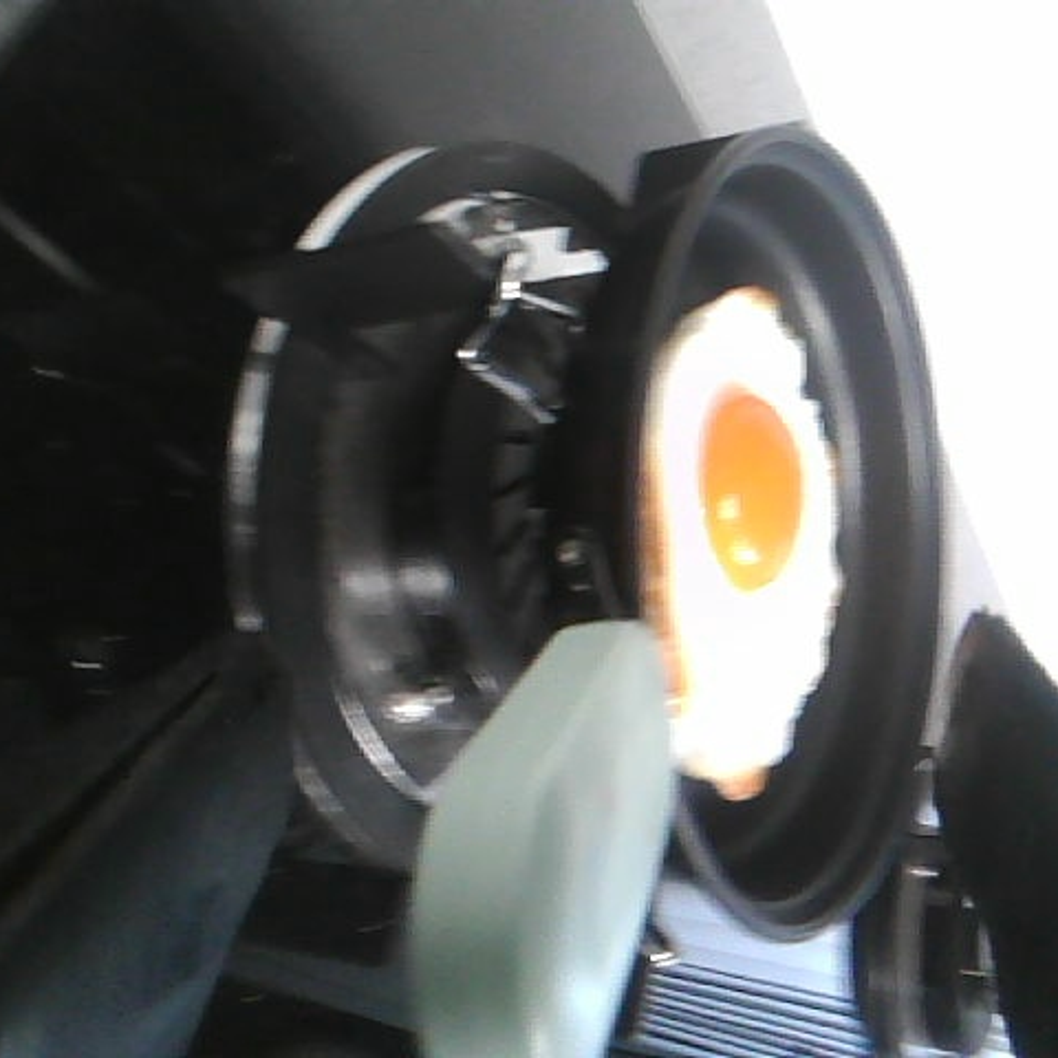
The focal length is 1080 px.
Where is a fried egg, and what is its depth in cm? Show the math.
Location: (741, 578)
Opposite edges: (725, 297), (753, 794)
Apparent size = sqrt((753 - 725)^2 + (794 - 297)^2) = 498 px
Actual size: about 11.3 cm
Distance = focal length * actual size / apparent size = 1080 * 11.3 / 498 = 24.5 cm
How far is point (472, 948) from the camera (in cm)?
8.7
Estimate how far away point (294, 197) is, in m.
0.222
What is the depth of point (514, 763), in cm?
9.7
